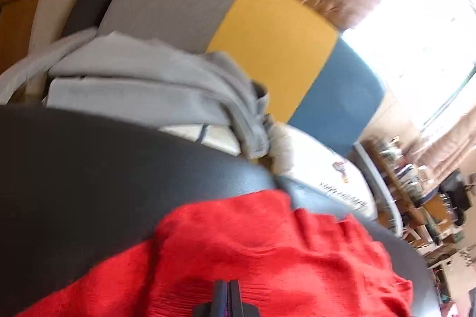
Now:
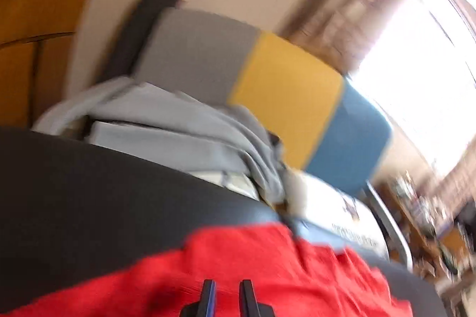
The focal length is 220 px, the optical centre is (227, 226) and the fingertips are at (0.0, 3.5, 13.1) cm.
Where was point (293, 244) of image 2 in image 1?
[291, 212]
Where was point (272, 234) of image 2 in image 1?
[269, 202]
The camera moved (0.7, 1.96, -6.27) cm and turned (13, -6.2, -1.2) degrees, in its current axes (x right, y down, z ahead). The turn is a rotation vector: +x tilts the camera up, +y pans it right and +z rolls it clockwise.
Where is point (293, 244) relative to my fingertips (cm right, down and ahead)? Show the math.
Same point in image 1: (291, 212)
Lens distortion: small
With the camera's turn undone = (291, 212) rotated by (-13, 6.2, 1.2) degrees = (319, 264)
Parallax in x = 319 - 293 = 26 px
Pixels from centre = 319 - 227 = 92 px
Depth = (focal length · move right - pixels from centre · move ahead) / parallax = (220 · 0.7 - 92 · (-6.27)) / 26 = (154 - (-576.84)) / 26 = 730.84 / 26 = 28.1 cm
Right of the camera ≈ 8.6 cm
Down from the camera ≈ 2.3 cm
Offset = (right, down, depth) - fingertips = (8.6, 2.3, 28.1) - (0.0, 3.5, 13.1) = (8.6, -1.2, 15.0) cm
Between the fingers? no
